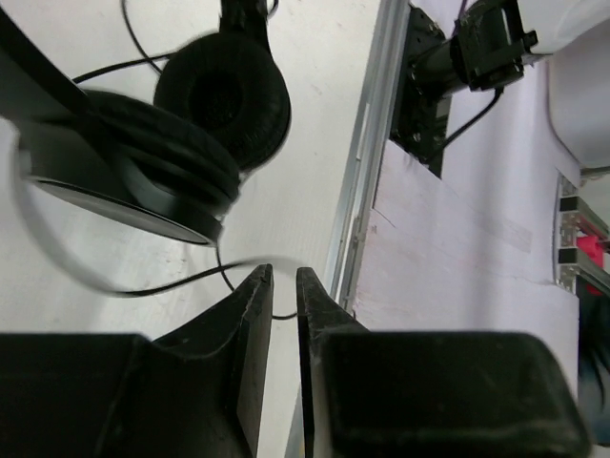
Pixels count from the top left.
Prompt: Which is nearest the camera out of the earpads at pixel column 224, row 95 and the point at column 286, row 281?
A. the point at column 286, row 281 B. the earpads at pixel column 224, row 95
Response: B. the earpads at pixel column 224, row 95

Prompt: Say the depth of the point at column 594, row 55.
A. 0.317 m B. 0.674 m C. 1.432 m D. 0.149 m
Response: B. 0.674 m

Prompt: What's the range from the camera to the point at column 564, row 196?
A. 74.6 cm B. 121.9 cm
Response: A. 74.6 cm

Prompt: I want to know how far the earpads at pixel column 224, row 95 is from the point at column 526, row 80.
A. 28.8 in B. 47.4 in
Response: A. 28.8 in

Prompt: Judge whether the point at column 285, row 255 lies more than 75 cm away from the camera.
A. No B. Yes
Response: A. No

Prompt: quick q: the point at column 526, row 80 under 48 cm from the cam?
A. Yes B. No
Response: B. No

